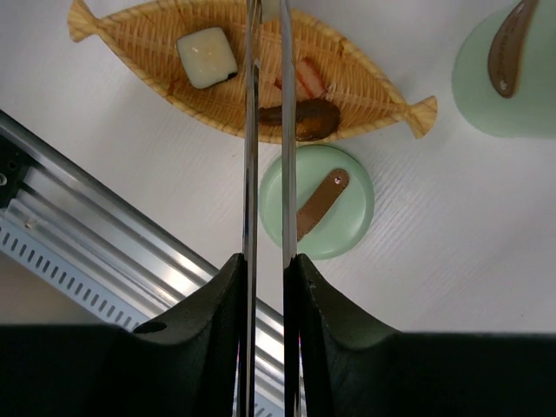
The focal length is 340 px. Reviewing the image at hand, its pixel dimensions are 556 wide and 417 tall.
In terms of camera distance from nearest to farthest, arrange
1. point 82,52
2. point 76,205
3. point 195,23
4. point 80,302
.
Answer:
point 195,23 < point 82,52 < point 76,205 < point 80,302

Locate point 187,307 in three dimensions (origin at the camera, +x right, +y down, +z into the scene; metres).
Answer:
(-0.023, 0.025, 0.086)

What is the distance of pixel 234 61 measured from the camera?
279mm

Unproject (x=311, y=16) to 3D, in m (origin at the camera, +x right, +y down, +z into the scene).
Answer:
(0.029, -0.166, 0.287)

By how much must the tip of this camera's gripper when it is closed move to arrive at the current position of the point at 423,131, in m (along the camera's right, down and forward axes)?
(0.111, -0.079, 0.100)

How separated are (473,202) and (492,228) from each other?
31 mm

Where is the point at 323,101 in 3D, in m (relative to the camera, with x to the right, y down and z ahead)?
(0.039, -0.093, 0.287)

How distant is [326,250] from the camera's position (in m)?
0.315

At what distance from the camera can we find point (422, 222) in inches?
12.61

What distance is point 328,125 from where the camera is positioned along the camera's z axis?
27.5 cm

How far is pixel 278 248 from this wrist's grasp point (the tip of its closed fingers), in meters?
0.195

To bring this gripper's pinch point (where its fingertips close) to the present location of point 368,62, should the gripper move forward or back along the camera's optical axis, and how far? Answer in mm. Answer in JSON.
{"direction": "forward", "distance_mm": 107}

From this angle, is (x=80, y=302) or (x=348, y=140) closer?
(x=348, y=140)

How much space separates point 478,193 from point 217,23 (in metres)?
0.272

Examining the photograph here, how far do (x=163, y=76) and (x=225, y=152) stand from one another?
0.084 meters

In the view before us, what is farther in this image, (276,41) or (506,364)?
(276,41)

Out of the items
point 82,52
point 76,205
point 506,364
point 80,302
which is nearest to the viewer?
point 506,364

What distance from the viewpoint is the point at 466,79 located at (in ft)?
0.879

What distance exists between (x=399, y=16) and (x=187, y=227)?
272mm

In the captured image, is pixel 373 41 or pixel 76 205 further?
pixel 76 205

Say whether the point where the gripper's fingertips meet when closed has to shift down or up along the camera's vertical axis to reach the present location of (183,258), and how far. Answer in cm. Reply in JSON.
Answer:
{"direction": "down", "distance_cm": 3.0}

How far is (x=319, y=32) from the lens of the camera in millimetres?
263

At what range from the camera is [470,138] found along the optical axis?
29.7 cm

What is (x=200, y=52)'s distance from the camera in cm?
27.0

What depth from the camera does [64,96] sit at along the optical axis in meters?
0.330

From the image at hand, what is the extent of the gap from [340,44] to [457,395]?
273 millimetres

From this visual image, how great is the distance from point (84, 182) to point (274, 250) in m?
0.209
